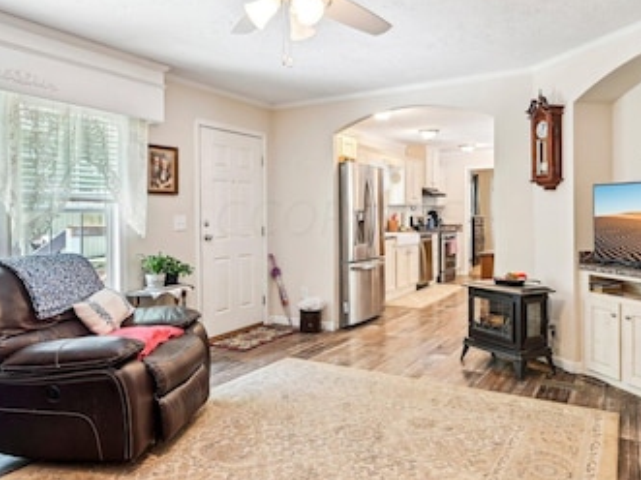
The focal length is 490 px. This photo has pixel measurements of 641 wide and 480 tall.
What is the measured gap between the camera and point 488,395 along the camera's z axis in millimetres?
3264

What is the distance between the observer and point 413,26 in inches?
122

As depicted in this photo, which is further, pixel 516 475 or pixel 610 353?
pixel 610 353

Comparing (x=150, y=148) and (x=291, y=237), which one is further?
(x=291, y=237)

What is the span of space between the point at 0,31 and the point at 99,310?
5.87 feet

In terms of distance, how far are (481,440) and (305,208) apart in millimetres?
3202

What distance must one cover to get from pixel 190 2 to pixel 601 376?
3.70 m

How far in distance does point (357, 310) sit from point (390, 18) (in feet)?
10.5

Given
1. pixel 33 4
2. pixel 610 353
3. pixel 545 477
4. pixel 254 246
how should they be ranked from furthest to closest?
pixel 254 246, pixel 610 353, pixel 33 4, pixel 545 477

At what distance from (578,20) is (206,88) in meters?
3.17

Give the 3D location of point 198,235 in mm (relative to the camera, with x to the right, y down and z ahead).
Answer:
(-1131, -59, 4692)

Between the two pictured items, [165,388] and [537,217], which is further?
[537,217]

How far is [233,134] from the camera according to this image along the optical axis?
5046 mm

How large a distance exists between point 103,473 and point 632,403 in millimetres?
3084

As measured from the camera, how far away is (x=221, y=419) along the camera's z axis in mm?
2991

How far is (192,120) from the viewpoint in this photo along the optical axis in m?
4.58

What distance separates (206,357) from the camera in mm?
3050

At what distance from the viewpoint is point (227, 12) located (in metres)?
2.91

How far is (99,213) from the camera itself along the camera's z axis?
3.98 meters

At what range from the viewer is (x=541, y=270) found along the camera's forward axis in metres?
3.98

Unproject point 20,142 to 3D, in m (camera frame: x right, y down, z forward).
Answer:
(-1.91, -0.64, 3.22)

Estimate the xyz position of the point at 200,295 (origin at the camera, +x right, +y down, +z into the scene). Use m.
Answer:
(-1.12, 0.51, 4.75)

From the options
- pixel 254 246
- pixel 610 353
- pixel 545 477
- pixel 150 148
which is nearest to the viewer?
pixel 545 477
